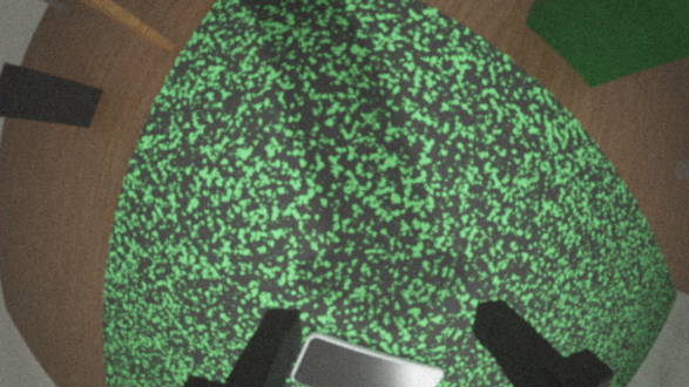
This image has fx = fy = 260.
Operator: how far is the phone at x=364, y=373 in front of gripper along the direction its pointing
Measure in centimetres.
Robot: 9.4 centimetres
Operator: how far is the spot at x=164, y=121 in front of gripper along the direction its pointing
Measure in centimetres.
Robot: 11.0 centimetres
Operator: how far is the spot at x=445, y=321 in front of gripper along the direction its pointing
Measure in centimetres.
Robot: 10.4 centimetres
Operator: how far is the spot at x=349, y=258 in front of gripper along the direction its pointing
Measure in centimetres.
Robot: 10.6 centimetres
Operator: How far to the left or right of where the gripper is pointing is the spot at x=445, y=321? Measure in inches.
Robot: right 2.8 inches
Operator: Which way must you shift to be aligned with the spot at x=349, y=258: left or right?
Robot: left
